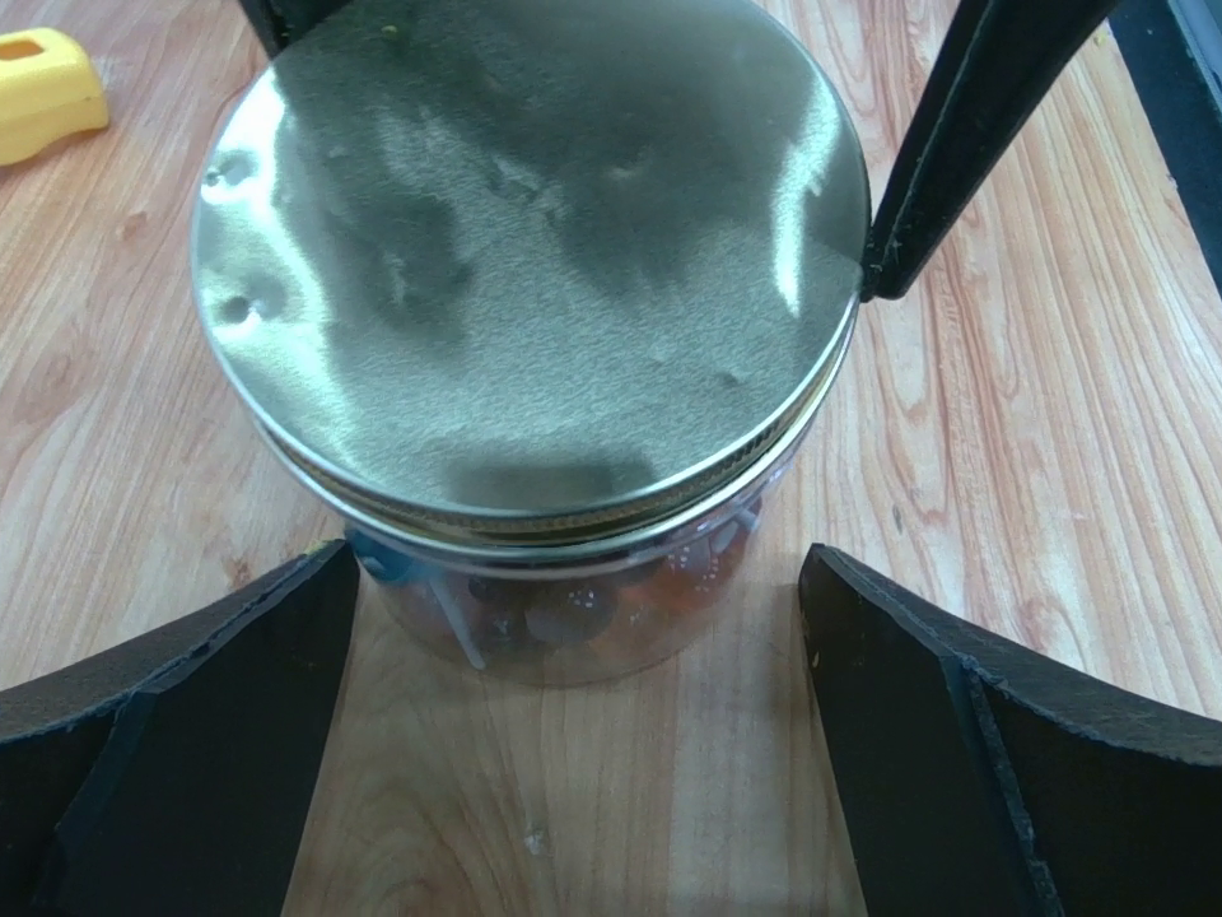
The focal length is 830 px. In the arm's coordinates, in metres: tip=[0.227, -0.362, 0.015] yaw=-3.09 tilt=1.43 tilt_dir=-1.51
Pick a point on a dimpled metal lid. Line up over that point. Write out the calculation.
Dimpled metal lid: pixel (532, 208)
Where the gripper would land: (576, 571)
Gap right in the image ≈ -0.001 m
Gap up in the image ≈ 0.015 m
Image right, in the arm's axes = (cos(yaw), sin(yaw)) = (cos(-3.09), sin(-3.09)) = (-0.999, -0.052)
Image up, in the arm's axes = (-sin(yaw), cos(yaw)) = (0.052, -0.999)
Move = gap right × image right + gap up × image up = -0.001 × (-0.999, -0.052) + 0.015 × (0.052, -0.999) = (0.002, -0.015) m
Goal = tip + move = (0.227, -0.362) + (0.002, -0.015) = (0.229, -0.377) m
Length of the move = √(0.002² + (-0.015)²) = 0.015 m
Lined up before moving (within 0.02 m)? 0.015 < 0.02, so yes
